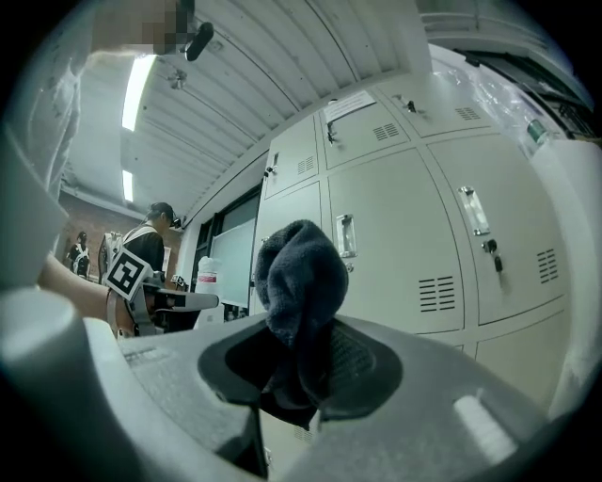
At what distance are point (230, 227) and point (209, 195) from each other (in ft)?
2.917

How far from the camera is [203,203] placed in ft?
9.189

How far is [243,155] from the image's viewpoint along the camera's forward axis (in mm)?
1964

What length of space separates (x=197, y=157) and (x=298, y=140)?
7.679 feet

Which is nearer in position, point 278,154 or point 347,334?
point 347,334

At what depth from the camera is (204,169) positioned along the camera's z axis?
84.05 inches

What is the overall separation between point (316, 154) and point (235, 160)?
86.23 inches

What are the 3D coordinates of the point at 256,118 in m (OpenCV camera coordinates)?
(-0.564, -1.532, 1.405)

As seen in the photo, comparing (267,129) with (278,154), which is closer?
(278,154)

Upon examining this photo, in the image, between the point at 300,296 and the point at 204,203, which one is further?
the point at 204,203

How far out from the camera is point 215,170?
2207 millimetres

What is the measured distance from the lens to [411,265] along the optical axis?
237 mm

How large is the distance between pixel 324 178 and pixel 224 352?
0.460m

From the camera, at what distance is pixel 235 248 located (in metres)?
2.185

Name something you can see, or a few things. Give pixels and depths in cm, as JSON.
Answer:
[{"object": "bunched fuzzy cloth", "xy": [295, 274], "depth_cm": 7.8}]

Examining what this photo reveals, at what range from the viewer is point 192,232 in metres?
3.399

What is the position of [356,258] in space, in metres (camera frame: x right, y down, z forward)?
(0.124, 0.039, 0.306)

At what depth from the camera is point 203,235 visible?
10.928 feet
